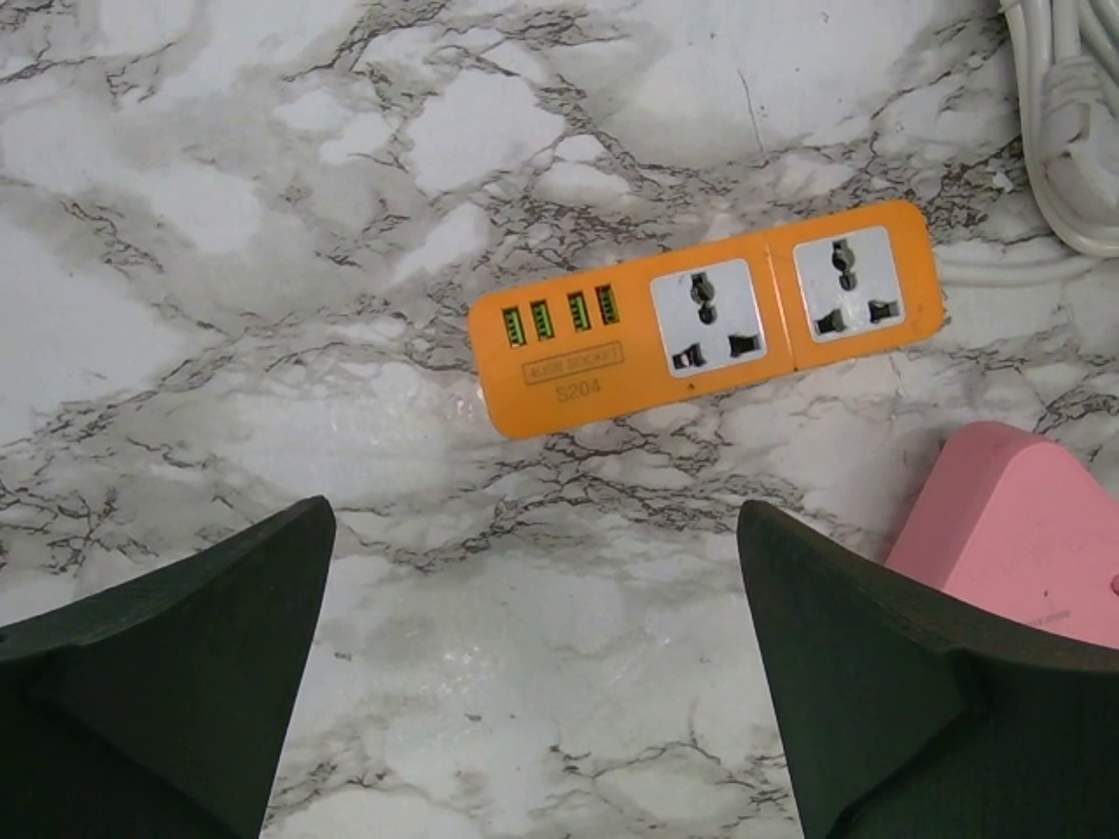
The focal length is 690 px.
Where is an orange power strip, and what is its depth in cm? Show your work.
Pixel: (756, 306)
Edge pixels: (480, 371), (935, 267)
Size in the image = sqrt((935 - 480)**2 + (371 - 267)**2) = 467 px
Actual size ~ 15.8 cm
Distance from the camera = focal length * actual size / size in the image = 690 * 15.8 / 467 = 23.3 cm
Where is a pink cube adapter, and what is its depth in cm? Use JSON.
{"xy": [1011, 528], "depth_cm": 22.0}
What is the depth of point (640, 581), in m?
0.260
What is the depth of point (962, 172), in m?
0.262
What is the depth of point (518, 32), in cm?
25.2
